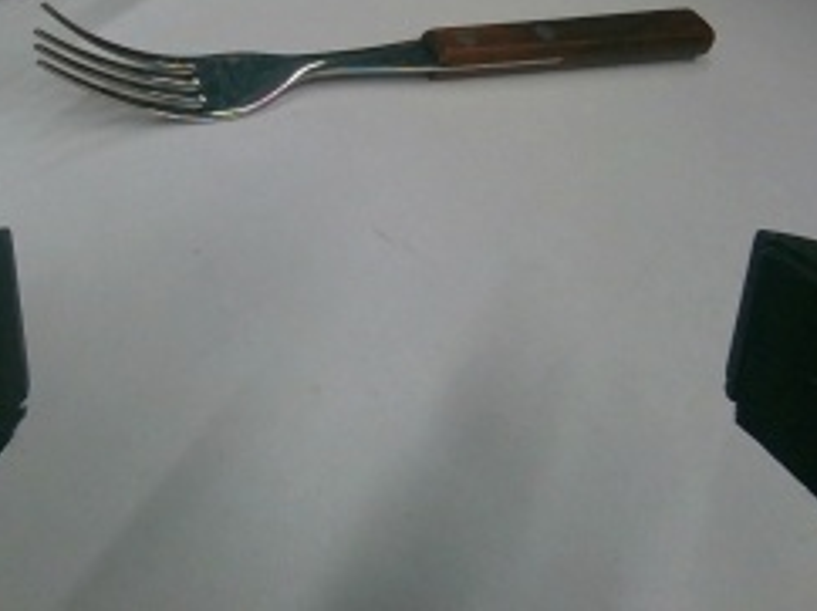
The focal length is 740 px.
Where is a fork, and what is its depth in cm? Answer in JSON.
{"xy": [204, 86], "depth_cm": 19.0}
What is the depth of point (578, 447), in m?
0.142
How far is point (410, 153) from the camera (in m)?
0.189
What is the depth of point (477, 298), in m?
0.162
